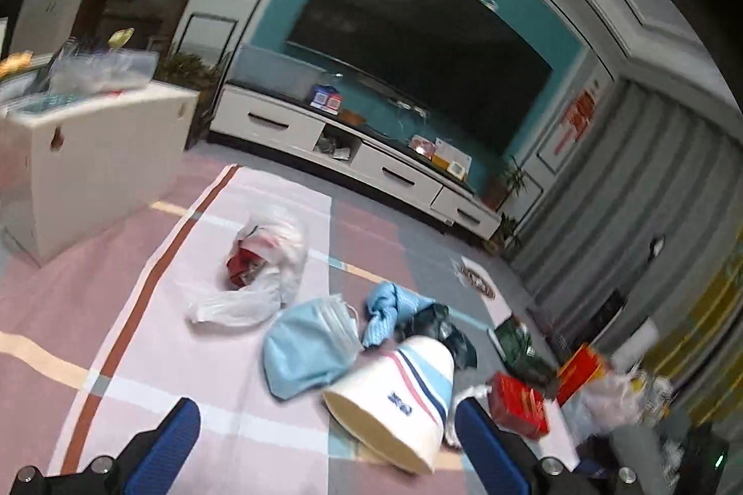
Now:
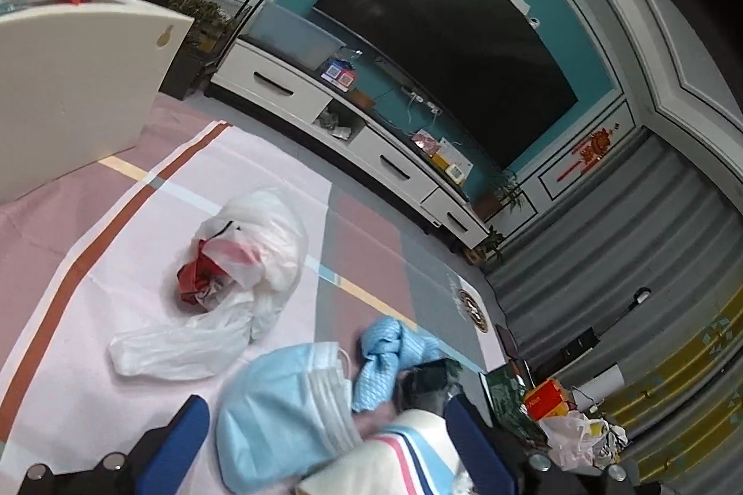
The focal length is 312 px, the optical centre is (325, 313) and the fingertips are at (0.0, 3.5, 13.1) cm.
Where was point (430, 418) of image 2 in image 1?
[421, 340]
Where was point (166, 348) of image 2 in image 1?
[225, 303]
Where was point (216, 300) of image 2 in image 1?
[254, 277]
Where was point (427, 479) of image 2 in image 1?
[425, 382]
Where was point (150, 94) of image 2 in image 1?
[178, 153]
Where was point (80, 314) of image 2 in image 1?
[160, 298]
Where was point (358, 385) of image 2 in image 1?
[366, 331]
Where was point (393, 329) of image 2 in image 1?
[389, 289]
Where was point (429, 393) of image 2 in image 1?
[423, 328]
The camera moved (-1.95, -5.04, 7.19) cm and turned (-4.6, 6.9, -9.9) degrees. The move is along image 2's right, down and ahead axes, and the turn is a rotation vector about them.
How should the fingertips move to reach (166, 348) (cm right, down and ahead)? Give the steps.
Match in image 1: (225, 303)
Lens distortion: significant, but it mostly cancels in the depth
Without the rotation = (225, 303) rotated by (4.6, -6.9, 9.9) degrees = (187, 255)
Shift in y = 255 - 348 = -93 px
Pixels from centre = 255 - 313 = -58 px
Depth = (focal length * move down - pixels from centre * move ahead) / shift = (312 * (-5.04) - (-58) * 7.19) / (-93) = (-1572.48 - (-417.02)) / (-93) = -1155.46 / (-93) = 12.4 cm
Right of the camera: about -7.0 cm
Down from the camera: about 1.6 cm
From the fingertips = (right, down, depth) - fingertips = (-7.0, 1.6, 12.4) - (0.0, 3.5, 13.1) = (-7.0, -1.9, -0.7) cm
Between the fingers? no
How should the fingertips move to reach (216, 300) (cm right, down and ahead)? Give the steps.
Match in image 1: (254, 277)
Lens distortion: small
Without the rotation = (254, 277) rotated by (4.6, -6.9, 9.9) degrees = (222, 234)
Shift in y = 234 - 300 = -66 px
Pixels from centre = 234 - 313 = -79 px
Depth = (focal length * move down - pixels from centre * move ahead) / shift = (312 * (-5.04) - (-79) * 7.19) / (-66) = (-1572.48 - (-568.01)) / (-66) = -1004.47 / (-66) = 15.2 cm
Right of the camera: about -5.6 cm
Down from the camera: about -0.6 cm
From the fingertips = (right, down, depth) - fingertips = (-5.6, -0.6, 15.2) - (0.0, 3.5, 13.1) = (-5.6, -4.1, 2.1) cm
Between the fingers? no
